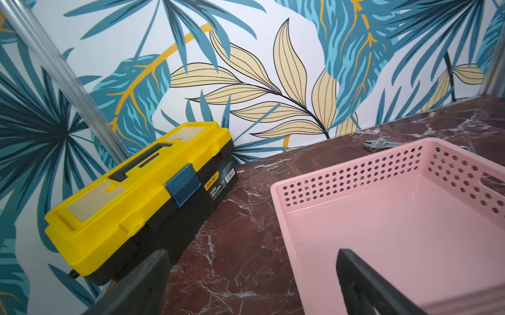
Give me the depth of the yellow-and-black toolbox @ <137, 191>.
[A] 178 mm
[B] 292 mm
[C] 66 mm
[D] 108 mm
Answer:
B
Whether the yellow-and-black toolbox @ <137, 191> is to the gripper's right.
[A] No
[B] Yes
Answer:
A
